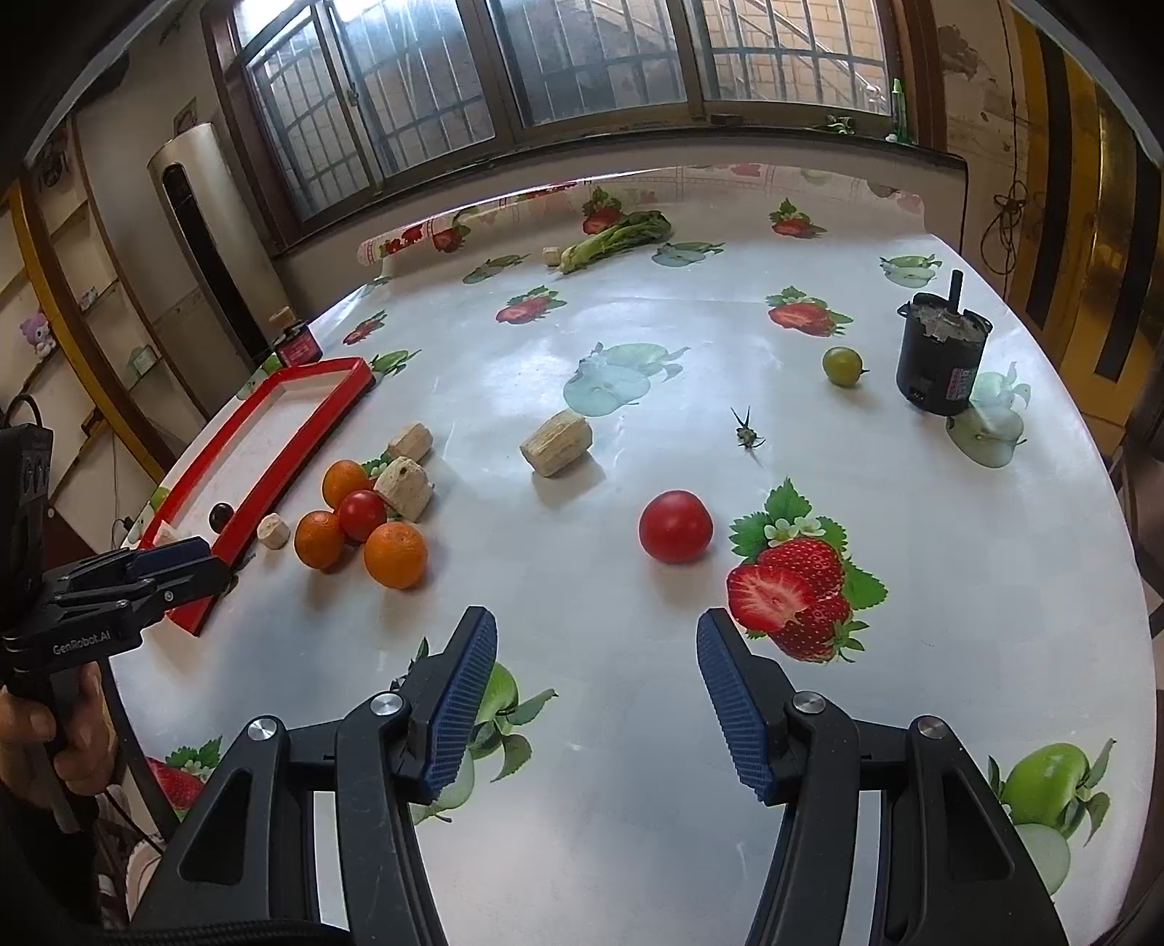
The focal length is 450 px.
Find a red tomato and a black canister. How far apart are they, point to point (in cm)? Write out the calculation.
Red tomato: at (673, 523), depth ≈ 19.2 cm
Black canister: at (943, 343), depth ≈ 19.3 cm
Gap in the image plane ≈ 20.1 cm
Depth gap = 19.3 - 19.2 = 0.1 cm
Straight-line distance = sqrt(gap in the image plane^2 + depth gap^2) = sqrt(20.1^2 + 0.1^2) = 20.1 cm
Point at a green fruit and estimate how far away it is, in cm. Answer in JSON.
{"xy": [842, 366], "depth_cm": 24.8}
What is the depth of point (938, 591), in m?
0.16
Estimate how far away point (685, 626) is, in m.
0.18
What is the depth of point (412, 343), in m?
0.43
